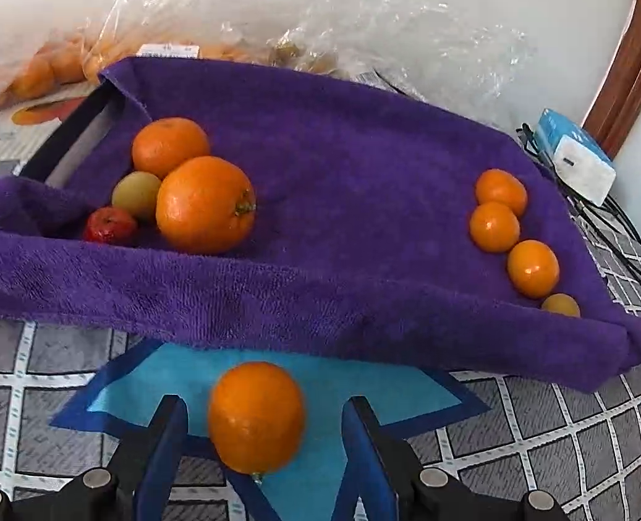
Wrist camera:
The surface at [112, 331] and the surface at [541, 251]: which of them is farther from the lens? the surface at [541, 251]
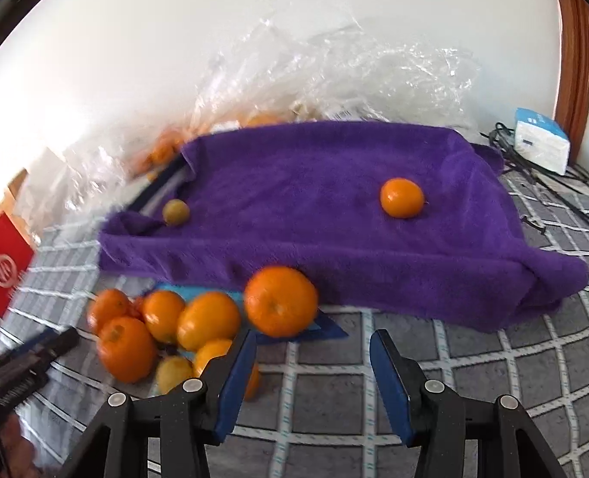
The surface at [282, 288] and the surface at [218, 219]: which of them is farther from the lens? the surface at [218, 219]
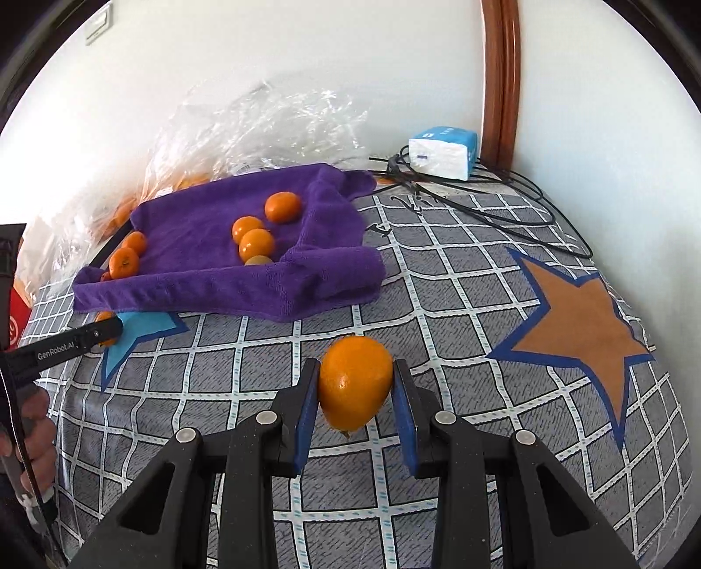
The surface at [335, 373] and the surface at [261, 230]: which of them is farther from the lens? the surface at [261, 230]
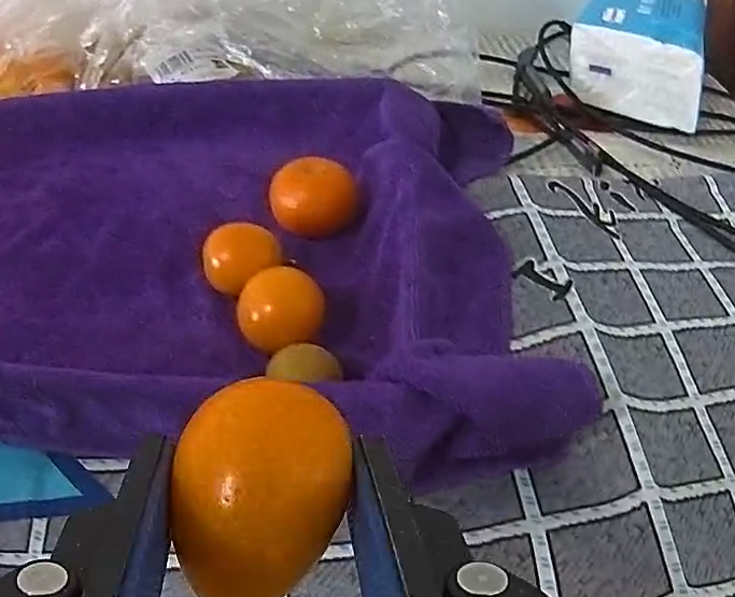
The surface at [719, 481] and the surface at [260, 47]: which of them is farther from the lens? the surface at [260, 47]
